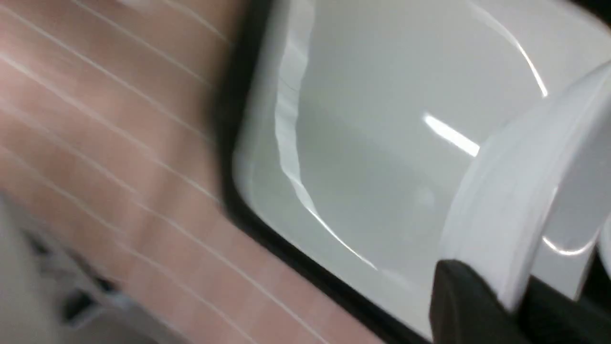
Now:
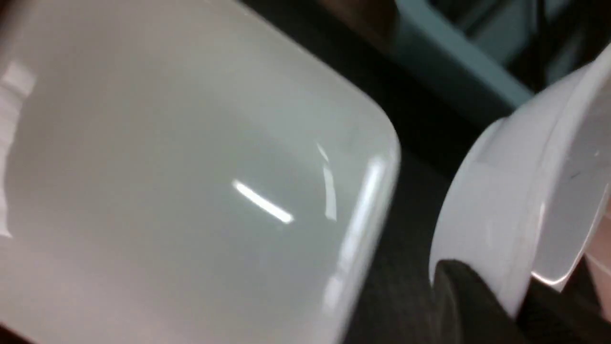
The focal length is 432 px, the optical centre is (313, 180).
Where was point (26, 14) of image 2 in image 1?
out of view
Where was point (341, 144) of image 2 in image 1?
[528, 30]
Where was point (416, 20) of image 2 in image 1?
out of view
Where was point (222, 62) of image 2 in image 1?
out of view
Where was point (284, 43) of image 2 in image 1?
out of view
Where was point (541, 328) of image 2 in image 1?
on the gripper
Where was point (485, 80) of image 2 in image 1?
out of view
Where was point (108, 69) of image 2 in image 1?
out of view
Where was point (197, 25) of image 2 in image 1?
out of view
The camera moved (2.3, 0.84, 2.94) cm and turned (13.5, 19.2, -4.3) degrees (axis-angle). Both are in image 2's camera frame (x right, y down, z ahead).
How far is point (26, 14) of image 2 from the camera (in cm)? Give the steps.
Same point in image 1: out of view, so can't triangulate
Estimated depth: about 29.6 cm
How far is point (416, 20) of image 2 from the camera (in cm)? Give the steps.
Same point in image 1: out of view, so can't triangulate
Estimated depth: about 27.3 cm
